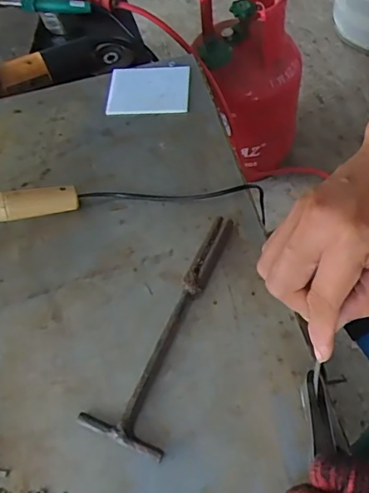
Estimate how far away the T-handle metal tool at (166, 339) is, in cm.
45.5
